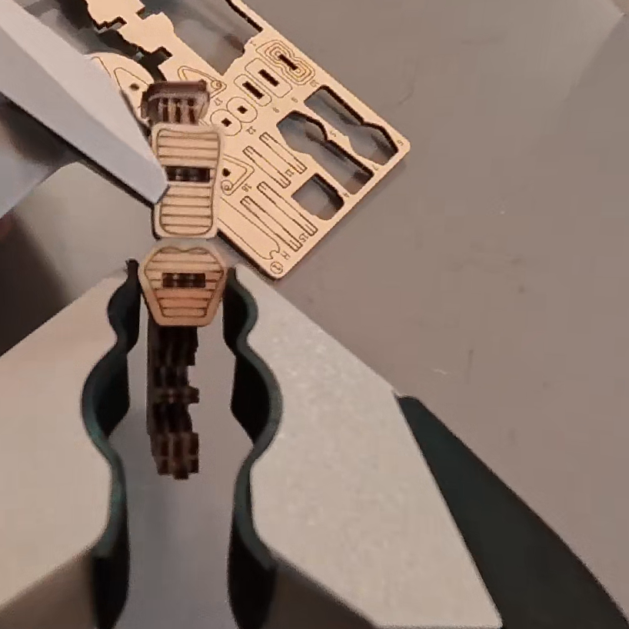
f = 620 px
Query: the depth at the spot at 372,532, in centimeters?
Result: approximately 7.5 cm
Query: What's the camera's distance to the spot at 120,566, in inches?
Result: approximately 2.8 in
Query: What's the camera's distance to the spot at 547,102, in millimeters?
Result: approximately 316 mm
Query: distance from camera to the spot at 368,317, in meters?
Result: approximately 0.230 m
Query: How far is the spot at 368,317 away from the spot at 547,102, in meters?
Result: approximately 0.155 m
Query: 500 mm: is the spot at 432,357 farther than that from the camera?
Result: no
